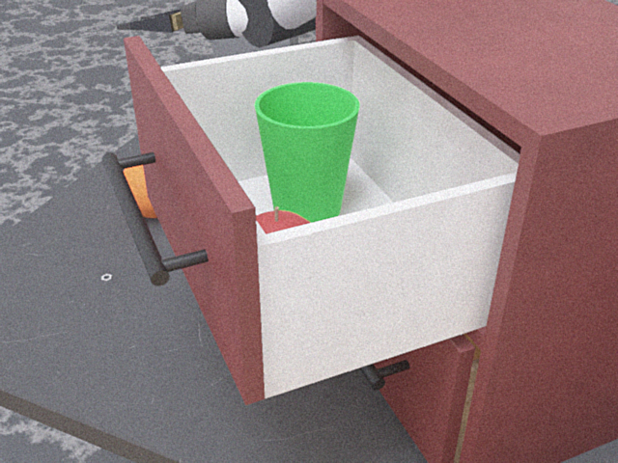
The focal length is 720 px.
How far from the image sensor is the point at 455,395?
50.4cm

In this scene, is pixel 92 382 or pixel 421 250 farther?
pixel 92 382

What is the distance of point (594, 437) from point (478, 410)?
152 millimetres

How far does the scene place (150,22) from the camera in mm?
1109

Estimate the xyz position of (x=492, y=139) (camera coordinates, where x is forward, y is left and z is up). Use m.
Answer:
(0.452, -0.115, 0.058)

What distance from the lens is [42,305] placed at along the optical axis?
74.1cm

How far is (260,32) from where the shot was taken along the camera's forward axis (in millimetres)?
1060

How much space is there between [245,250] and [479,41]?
230 mm

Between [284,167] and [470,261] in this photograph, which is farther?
[284,167]

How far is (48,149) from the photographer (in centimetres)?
249.6

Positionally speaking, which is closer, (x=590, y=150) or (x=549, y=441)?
(x=590, y=150)

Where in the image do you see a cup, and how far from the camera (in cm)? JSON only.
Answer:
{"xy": [307, 151], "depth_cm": 51.1}

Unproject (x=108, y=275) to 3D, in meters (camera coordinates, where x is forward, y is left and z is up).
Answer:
(0.772, 0.214, -0.047)

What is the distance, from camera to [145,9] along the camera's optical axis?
368.3cm

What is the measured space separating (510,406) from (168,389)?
304 mm

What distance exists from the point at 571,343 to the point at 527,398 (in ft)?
0.167

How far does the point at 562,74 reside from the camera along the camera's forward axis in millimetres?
433

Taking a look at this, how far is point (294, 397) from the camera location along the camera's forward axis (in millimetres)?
641
